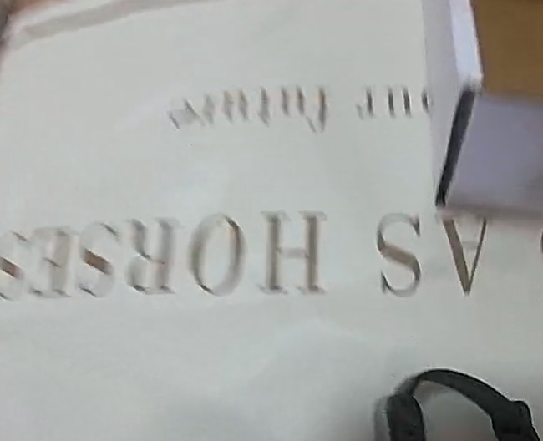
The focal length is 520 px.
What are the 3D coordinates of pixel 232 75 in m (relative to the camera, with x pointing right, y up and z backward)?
(-0.017, 0.063, -0.216)

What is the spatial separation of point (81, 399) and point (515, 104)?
17.4 cm

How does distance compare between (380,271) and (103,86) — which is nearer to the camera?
(380,271)

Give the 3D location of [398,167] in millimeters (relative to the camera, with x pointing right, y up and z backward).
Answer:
(46, 21, -187)

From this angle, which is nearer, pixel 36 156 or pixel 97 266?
pixel 97 266

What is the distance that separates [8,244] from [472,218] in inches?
7.56

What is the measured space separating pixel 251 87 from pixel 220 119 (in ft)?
0.063

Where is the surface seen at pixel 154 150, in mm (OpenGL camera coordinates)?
(-48, 30, -210)

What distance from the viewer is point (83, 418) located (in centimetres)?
17.4

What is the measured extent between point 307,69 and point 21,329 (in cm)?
16.0

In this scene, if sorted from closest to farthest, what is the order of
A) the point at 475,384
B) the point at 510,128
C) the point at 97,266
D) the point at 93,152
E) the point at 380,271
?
the point at 510,128, the point at 475,384, the point at 380,271, the point at 97,266, the point at 93,152

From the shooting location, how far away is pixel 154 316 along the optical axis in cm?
18.3

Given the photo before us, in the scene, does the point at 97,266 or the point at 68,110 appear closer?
the point at 97,266

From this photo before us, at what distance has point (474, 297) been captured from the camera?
0.164 m

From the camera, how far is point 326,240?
18.1 cm

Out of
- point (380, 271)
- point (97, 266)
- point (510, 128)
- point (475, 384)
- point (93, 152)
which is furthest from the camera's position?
point (93, 152)

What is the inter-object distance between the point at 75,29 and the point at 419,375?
0.784ft

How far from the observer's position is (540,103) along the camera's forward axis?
0.364 ft

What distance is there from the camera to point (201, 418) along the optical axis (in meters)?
0.166

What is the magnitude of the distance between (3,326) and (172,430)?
91 millimetres

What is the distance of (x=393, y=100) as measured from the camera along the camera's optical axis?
0.648 feet

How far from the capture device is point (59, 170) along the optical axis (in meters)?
0.217

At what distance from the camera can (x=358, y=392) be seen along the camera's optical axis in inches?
6.29
